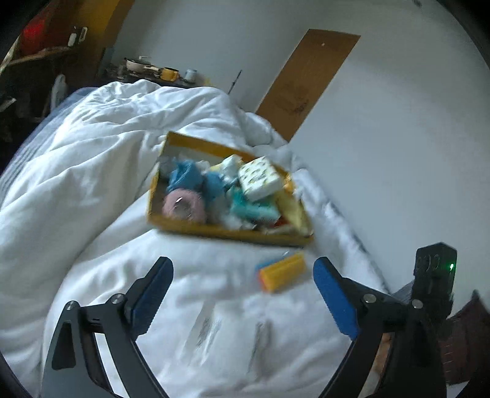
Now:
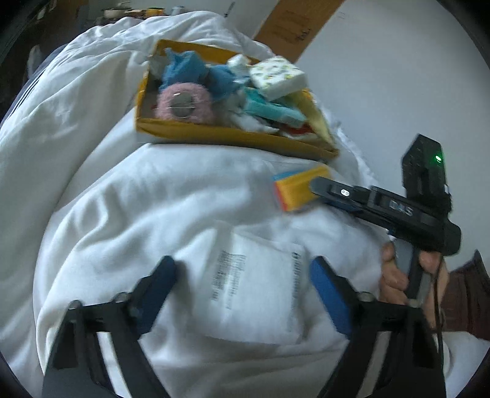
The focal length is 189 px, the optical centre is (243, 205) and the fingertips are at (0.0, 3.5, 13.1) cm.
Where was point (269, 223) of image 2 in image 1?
[245, 300]
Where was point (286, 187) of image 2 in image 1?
[266, 273]
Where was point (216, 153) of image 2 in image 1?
[206, 247]
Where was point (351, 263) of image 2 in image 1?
[309, 333]
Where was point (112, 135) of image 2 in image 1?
[128, 215]
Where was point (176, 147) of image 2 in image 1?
[177, 237]
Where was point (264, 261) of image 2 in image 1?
[235, 327]
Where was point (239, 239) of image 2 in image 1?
[218, 311]
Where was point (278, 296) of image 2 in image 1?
[242, 349]
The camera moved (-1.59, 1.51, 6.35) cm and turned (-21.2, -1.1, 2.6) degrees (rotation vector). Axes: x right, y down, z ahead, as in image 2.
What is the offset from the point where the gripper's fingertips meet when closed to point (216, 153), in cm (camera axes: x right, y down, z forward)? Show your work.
Match in image 1: (206, 247)
Lens distortion: too large to triangulate
Depth by eye ≈ 16.7 cm
Right of the camera ≈ -2.5 cm
Down from the camera ≈ -4.8 cm
Offset = (right, down, depth) - fingertips = (-2.5, -4.8, 16.7) - (0.0, 3.5, 13.1) = (-2.5, -8.3, 3.6) cm
Between the fingers? no
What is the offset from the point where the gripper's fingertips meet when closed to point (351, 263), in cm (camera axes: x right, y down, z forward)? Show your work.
Match in image 1: (309, 333)
Lens distortion: large, but it has little effect on this depth
Corrected for the turn = (309, 333) rotated by (21.2, 1.1, -2.6) degrees = (306, 246)
Parallax in x = 306 - 351 = -45 px
Pixels from centre = 306 - 243 = 63 px
Depth = (focal length * move right - pixels from centre * move ahead) / parallax = (189 * (-1.59) - 63 * 6.35) / (-45) = (-300.51 - 400.05) / (-45) = -700.56 / (-45) = 15.6 cm
Right of the camera ≈ 10.5 cm
Down from the camera ≈ 5.6 cm
Offset = (right, down, depth) - fingertips = (10.5, 5.6, 15.6) - (0.0, 3.5, 13.1) = (10.5, 2.1, 2.5) cm
Between the fingers? no
